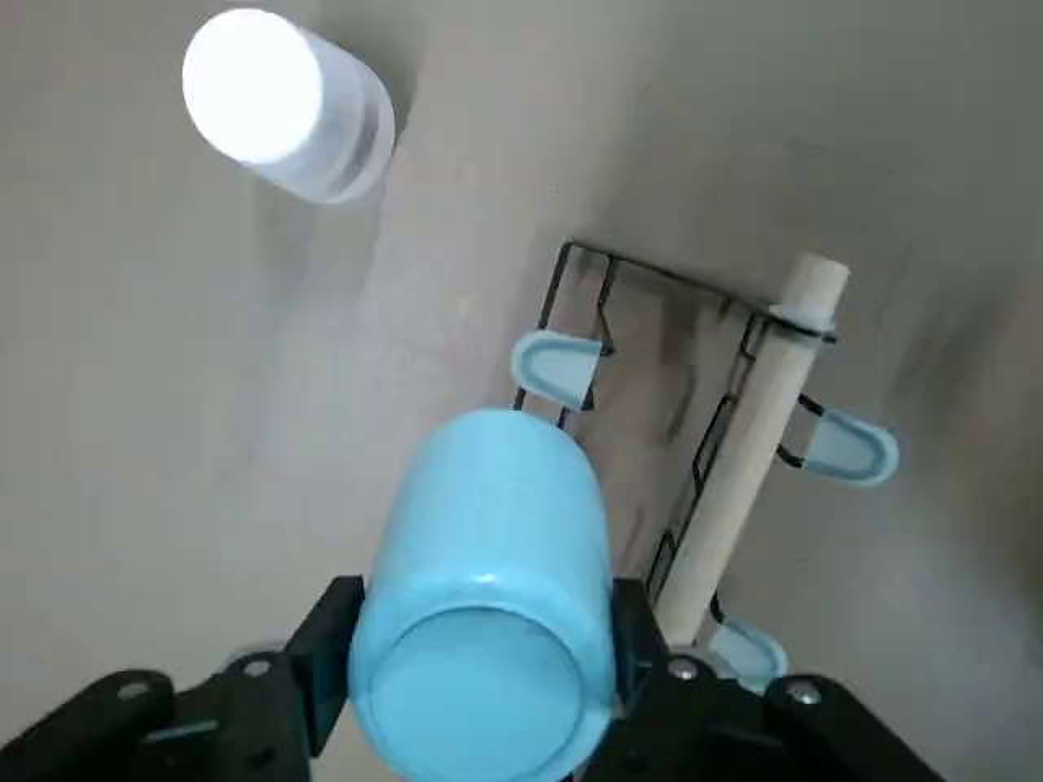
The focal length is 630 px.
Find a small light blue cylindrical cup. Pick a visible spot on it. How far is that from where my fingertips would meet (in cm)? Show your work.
Where the fingertips would meet: at (490, 605), depth: about 15.6 cm
Small light blue cylindrical cup: at (483, 668), depth: about 12.7 cm
Ahead = object depth - fingertip depth = 12.7 - 15.6 = -2.9 cm
Right of the fingertips: about 0.0 cm
Down from the fingertips: about 0.3 cm
Total distance = sqrt(ahead^2 + right^2 + down^2) = sqrt((-2.9)^2 + 0.0^2 + 0.3^2) = 2.9 cm
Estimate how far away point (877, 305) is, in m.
0.331
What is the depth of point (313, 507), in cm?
36.9
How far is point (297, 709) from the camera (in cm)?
9.7
